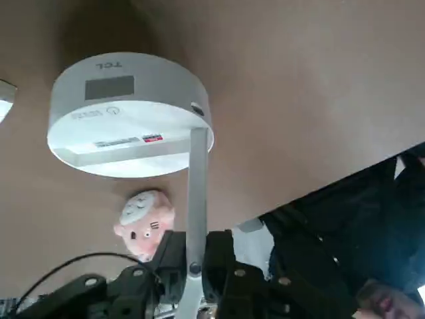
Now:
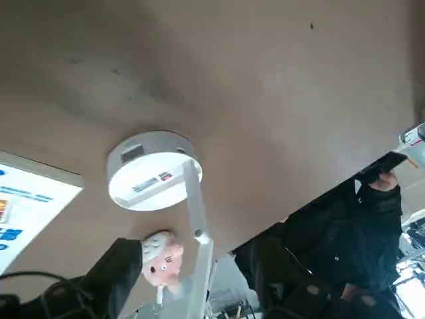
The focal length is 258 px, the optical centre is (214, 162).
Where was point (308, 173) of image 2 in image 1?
[351, 138]
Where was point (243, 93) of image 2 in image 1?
out of view
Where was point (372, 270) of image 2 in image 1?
[399, 268]
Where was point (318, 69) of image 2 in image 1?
out of view
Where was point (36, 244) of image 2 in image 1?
out of view
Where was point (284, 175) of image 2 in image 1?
[320, 135]
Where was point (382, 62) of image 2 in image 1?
out of view
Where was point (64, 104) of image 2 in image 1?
out of view
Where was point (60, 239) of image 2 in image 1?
[15, 182]
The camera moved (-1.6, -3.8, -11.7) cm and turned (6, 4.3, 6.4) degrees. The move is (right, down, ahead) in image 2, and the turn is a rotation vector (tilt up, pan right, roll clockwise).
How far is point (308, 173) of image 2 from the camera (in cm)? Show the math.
Match in image 1: (351, 138)
Lens distortion: small
With the camera's turn undone = (351, 138) rotated by (-6, -4.3, -6.4) degrees = (324, 152)
Disparity in y = 152 − 173 = -21 px
Pixels from centre = 152 − 162 = -10 px
Depth = (focal length × move down − pixels from centre × move ahead) / disparity = (258 × (-3.8) − (-10) × (-11.7)) / (-21) = (-980.4 − 117) / (-21) = -1097.4 / (-21) = 52.3 cm
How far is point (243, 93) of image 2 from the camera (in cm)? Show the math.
Match in image 1: out of view, so can't triangulate
Depth by eye ≈ 30.6 cm
